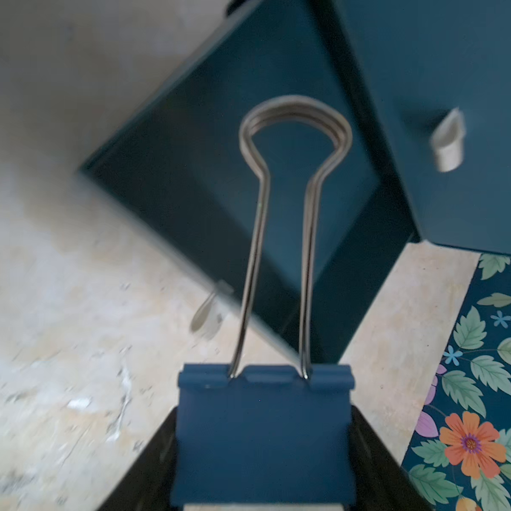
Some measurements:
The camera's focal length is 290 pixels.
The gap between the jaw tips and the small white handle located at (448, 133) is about 14.1 cm.
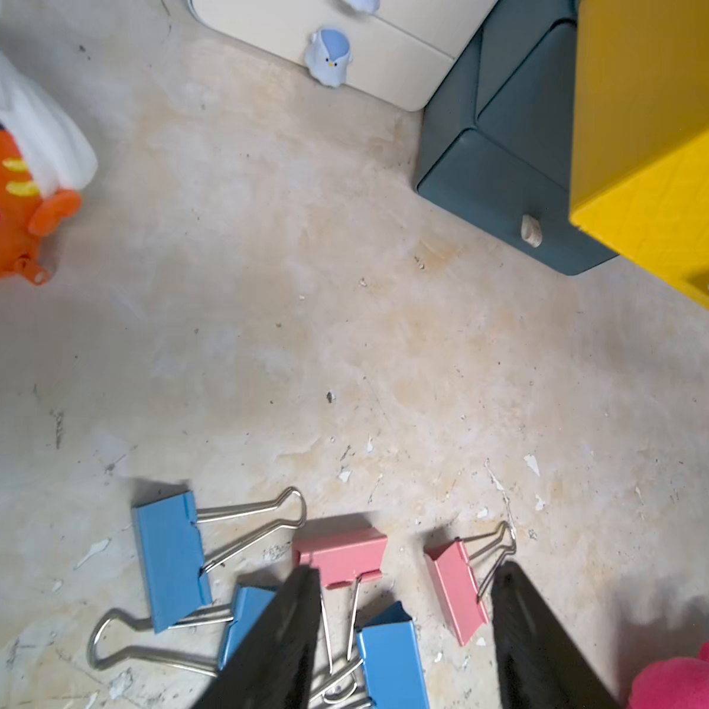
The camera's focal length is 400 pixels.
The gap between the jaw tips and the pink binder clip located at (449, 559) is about 17.2 cm.
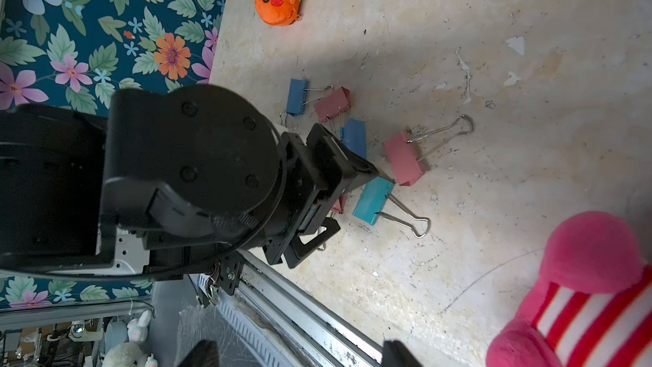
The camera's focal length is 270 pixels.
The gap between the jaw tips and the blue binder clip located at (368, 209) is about 22.0 cm.
